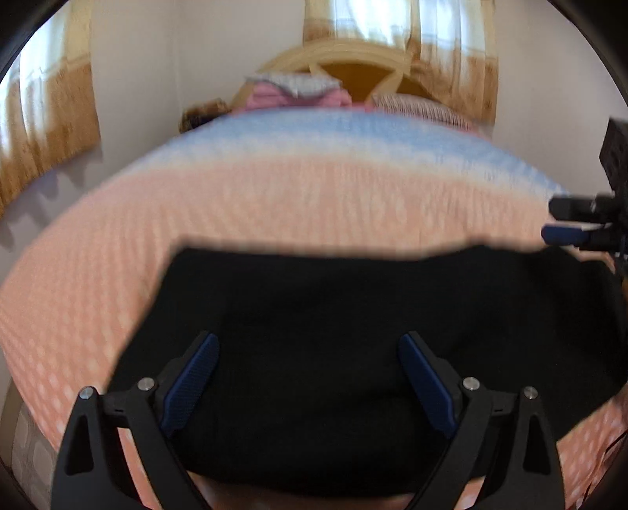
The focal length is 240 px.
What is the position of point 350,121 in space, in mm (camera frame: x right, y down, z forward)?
(157, -525, 735)

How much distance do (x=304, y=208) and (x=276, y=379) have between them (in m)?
0.195

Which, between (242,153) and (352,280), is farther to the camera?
(242,153)

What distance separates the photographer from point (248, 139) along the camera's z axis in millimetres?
542

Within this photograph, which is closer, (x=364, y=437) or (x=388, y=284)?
(x=364, y=437)

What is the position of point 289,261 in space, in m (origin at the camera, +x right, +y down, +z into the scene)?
(-0.012, -0.004, 0.173)

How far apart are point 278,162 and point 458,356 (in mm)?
378

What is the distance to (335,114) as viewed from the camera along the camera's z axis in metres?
0.845

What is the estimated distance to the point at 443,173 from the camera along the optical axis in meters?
0.368

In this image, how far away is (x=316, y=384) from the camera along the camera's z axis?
10.8 cm

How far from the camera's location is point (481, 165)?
451 mm

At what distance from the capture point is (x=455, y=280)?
162 millimetres

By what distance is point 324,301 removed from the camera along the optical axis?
0.490 feet

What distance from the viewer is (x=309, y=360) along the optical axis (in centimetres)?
12.0

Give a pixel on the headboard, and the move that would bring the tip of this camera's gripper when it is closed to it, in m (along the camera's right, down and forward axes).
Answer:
[353,63], offset (0.324, -1.433, 1.046)

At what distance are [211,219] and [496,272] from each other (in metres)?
0.295

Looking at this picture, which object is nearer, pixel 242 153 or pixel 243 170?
pixel 243 170

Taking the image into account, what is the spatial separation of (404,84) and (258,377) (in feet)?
6.078

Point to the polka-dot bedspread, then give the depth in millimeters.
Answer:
(275, 204), 272 millimeters

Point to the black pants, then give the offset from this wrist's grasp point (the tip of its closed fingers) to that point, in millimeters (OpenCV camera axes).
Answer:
(353, 314), offset (29, -6, 12)
